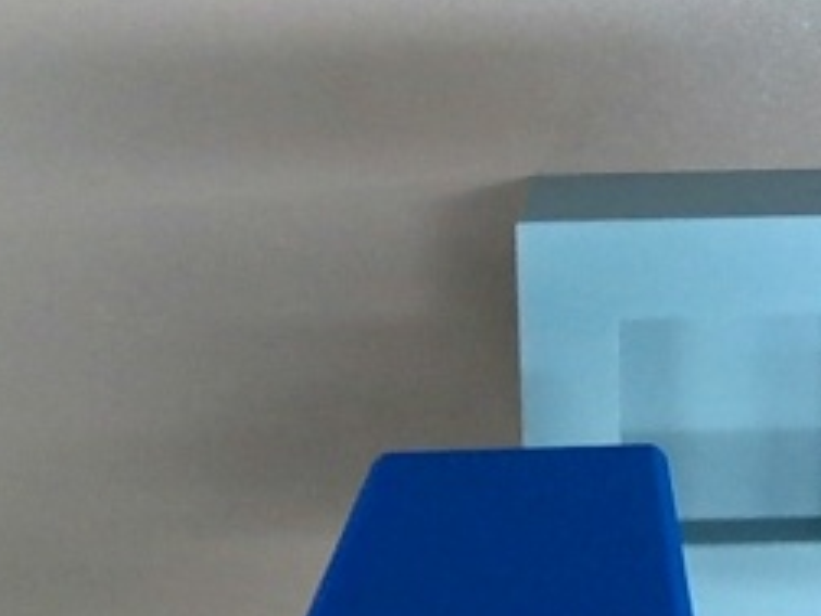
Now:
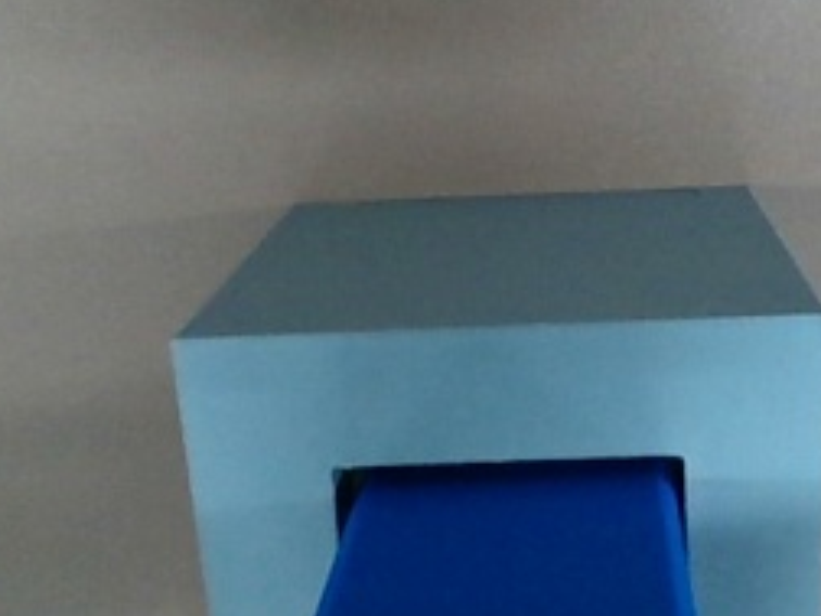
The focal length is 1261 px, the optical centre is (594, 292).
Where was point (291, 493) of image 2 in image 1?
[582, 404]
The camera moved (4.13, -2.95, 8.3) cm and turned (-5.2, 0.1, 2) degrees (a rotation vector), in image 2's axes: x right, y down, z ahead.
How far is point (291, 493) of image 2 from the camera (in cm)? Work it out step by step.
Match in image 1: (582, 404)
Lens distortion: small
With the camera's turn undone = (582, 404) rotated by (5.2, -0.1, -2) degrees = (582, 290)
Disparity in x = 582 - 291 = 291 px
Pixels from centre = 582 - 594 = -12 px
Depth = (focal length * move right - pixels from centre * move ahead) / disparity = (1261 * 4.13 - (-12) * 8.3) / 291 = (5207.93 - (-99.6)) / 291 = 5307.53 / 291 = 18.2 cm
